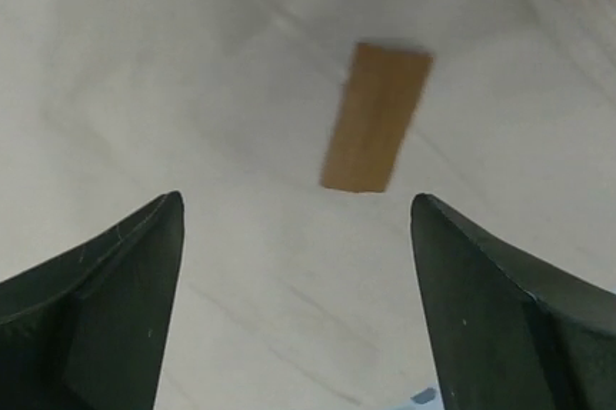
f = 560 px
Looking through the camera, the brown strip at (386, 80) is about 17.7 cm away.
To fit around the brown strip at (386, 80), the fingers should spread 2.3 cm.
